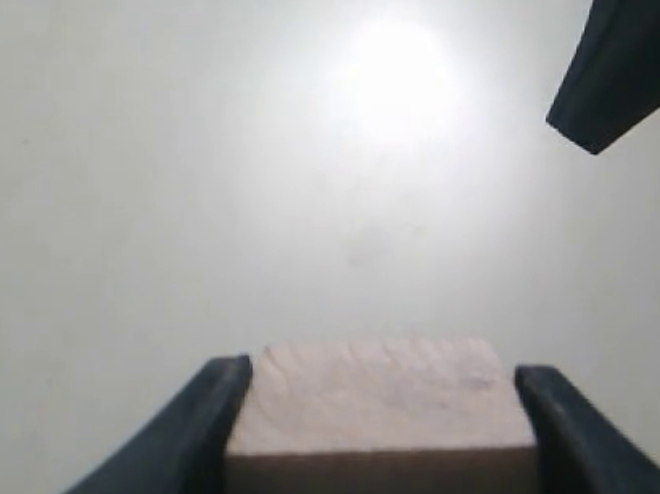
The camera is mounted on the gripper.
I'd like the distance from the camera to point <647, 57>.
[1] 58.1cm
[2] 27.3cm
[2] 27.3cm
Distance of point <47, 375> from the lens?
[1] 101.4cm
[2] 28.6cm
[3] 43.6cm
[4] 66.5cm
[3] 43.6cm
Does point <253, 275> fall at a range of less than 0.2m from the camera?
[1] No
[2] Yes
[1] No
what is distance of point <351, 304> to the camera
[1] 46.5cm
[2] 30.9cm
[1] 46.5cm
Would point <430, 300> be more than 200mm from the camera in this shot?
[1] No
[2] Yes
[2] Yes
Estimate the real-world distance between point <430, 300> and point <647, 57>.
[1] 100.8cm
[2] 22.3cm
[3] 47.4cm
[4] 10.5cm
[2] 22.3cm
